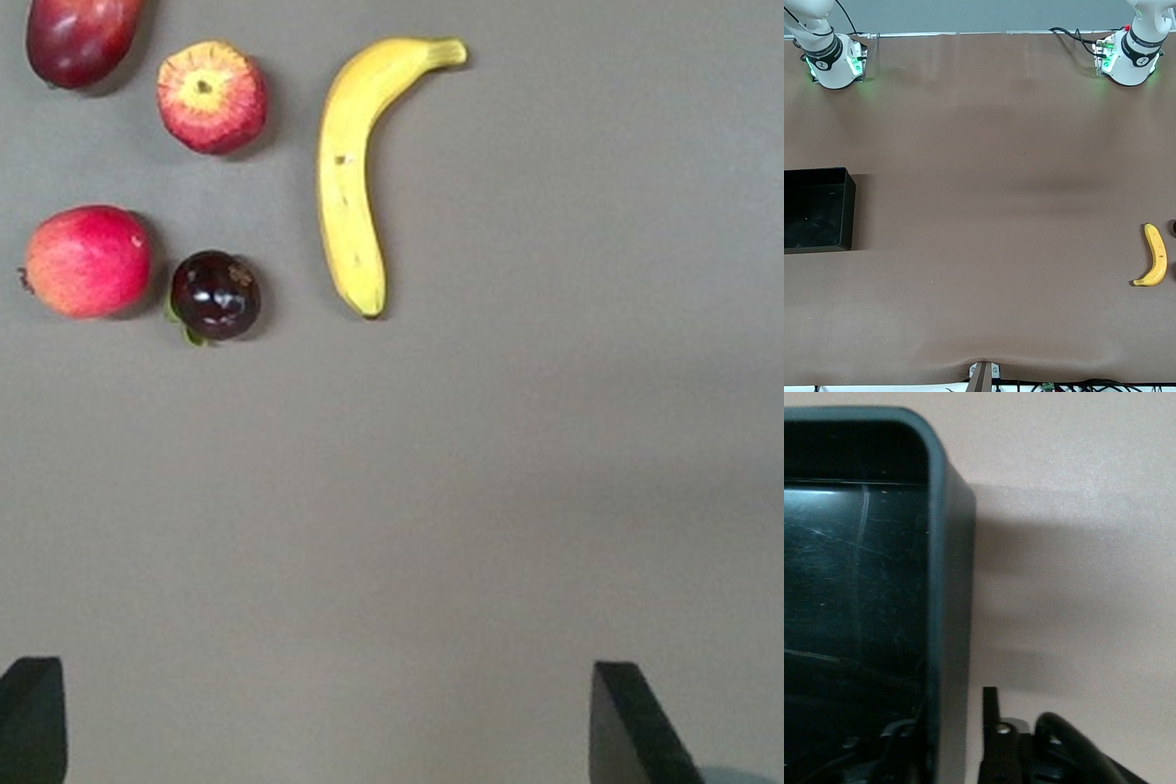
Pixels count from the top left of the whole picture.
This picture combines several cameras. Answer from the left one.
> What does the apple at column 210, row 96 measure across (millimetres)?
67 mm
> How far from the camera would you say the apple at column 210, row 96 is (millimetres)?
556 mm
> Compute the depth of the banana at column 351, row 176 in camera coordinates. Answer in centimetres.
58.5 cm
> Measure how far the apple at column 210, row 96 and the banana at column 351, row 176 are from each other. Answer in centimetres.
10.2 cm
